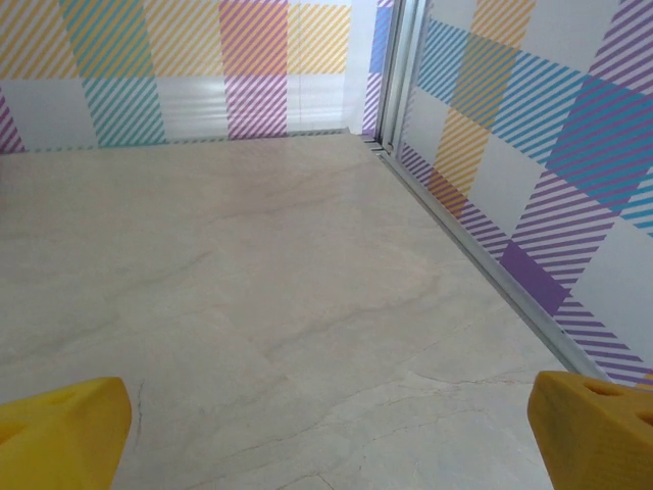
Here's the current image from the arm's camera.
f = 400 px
Operator: Please tell me whether the spot at (609, 274) or the spot at (186, 360) is farther from the camera.
[A] the spot at (186, 360)
[B] the spot at (609, 274)
Robot: B
Operator: Compute the depth of the spot at (59, 101) in camera coordinates.
[A] 89 in
[B] 42 in
[C] 9 in
[D] 20 in
Robot: D
Operator: The spot at (59, 101) from the spot at (92, 155), distance? Round it.
Robot: 3 in.
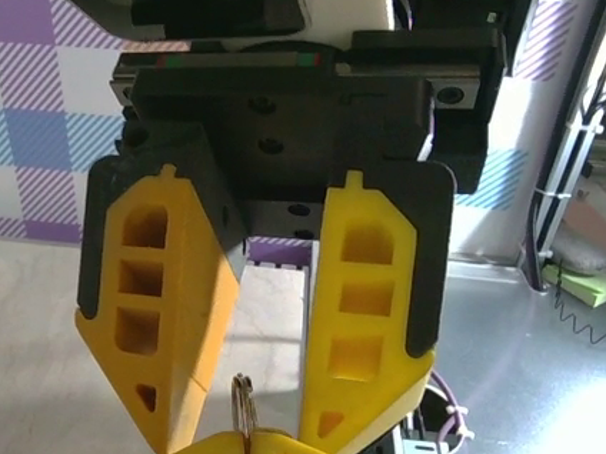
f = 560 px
Operator: Please tell me whether the spot at (250, 179) or the spot at (33, 359) is farther from the camera.
[A] the spot at (33, 359)
[B] the spot at (250, 179)
Robot: A
Operator: Compute the depth of the spot at (479, 443) in camera coordinates.
[A] 77 in
[B] 21 in
[C] 40 in
[D] 147 in
Robot: B
Operator: The spot at (378, 246) from the spot at (250, 179), distance?
[A] 4 in
[B] 2 in
[C] 1 in
[D] 3 in
Robot: B
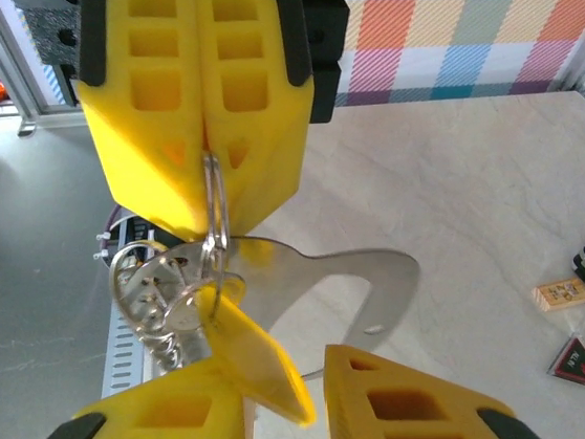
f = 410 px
Operator: Please tell me whether the spot at (100, 290) or the spot at (398, 36) is farther from the camera.
[A] the spot at (398, 36)
[B] the spot at (100, 290)
Robot: A
Operator: Compute the depth of the spot at (535, 382) in camera coordinates.
[A] 8 in
[B] 18 in
Robot: B
Operator: The spot at (514, 234) from the spot at (398, 36), distance?
[A] 15 in
[B] 9 in
[C] 45 in
[D] 26 in
Robot: A
